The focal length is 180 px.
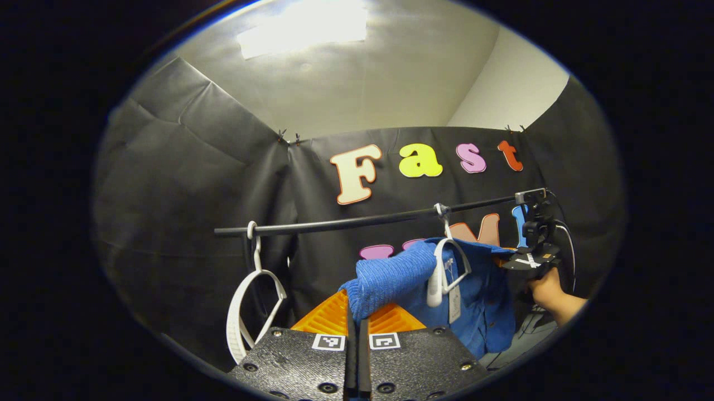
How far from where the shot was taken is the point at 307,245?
2.369 feet

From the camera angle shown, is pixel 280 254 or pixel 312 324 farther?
pixel 280 254

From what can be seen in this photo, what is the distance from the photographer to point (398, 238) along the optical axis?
2.382ft

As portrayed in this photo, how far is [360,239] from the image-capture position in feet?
2.44

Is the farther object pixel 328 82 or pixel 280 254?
pixel 328 82

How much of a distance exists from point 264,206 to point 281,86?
66.28 inches

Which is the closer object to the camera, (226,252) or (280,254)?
(226,252)

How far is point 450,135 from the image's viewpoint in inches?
34.98

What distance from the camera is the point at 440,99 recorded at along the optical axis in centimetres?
170.2

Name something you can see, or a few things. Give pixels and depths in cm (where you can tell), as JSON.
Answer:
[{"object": "blue shirt", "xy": [390, 278]}, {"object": "white hanger", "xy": [446, 267]}, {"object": "black rail", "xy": [346, 224], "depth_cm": 27.5}]

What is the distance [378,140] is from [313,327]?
982mm

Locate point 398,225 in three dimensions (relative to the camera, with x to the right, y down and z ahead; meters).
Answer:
(0.183, 0.110, 0.745)

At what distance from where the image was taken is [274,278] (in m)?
0.31

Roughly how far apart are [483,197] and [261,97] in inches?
90.13

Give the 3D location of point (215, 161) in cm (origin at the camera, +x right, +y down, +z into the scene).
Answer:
(-44.4, -15.0, 42.0)

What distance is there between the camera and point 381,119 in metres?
2.13

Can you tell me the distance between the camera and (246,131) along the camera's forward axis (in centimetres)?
59.9

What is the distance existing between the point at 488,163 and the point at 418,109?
5.170 feet
